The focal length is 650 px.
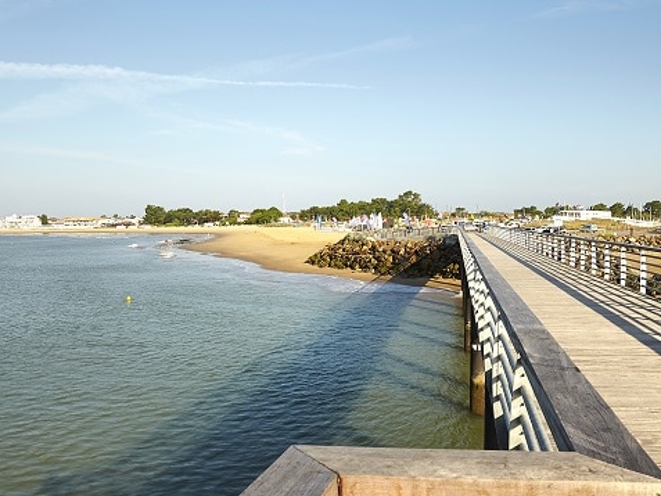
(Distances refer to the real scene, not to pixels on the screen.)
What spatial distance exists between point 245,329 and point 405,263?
20387 millimetres

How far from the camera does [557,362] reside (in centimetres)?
328

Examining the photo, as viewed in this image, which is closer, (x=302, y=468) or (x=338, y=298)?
(x=302, y=468)

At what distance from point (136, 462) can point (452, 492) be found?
9.22 meters

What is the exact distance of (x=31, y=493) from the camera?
30.0 ft

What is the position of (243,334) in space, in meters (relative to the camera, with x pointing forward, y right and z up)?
(20.59, -2.63, -2.72)

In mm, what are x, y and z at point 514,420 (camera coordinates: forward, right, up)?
(4103, 1203, -1128)

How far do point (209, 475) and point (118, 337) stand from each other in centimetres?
1260

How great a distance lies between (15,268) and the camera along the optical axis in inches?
2306

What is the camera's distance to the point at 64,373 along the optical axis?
16318 millimetres

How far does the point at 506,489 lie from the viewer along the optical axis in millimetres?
1671

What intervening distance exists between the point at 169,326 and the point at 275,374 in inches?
343

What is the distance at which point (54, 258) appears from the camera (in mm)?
73421

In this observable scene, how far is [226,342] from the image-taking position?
1931cm

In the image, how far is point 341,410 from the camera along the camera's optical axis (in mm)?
11843

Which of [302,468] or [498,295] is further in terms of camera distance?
[498,295]

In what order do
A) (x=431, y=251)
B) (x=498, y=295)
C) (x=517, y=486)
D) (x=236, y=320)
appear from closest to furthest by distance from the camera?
(x=517, y=486) → (x=498, y=295) → (x=236, y=320) → (x=431, y=251)

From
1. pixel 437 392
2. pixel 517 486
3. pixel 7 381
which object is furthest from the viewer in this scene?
pixel 7 381

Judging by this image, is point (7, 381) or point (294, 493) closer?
point (294, 493)

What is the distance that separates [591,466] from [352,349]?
15656 millimetres

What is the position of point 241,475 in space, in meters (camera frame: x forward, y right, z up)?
(9.20, -1.21, -3.20)

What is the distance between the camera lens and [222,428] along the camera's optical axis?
11298 mm

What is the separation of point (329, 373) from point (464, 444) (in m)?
5.17
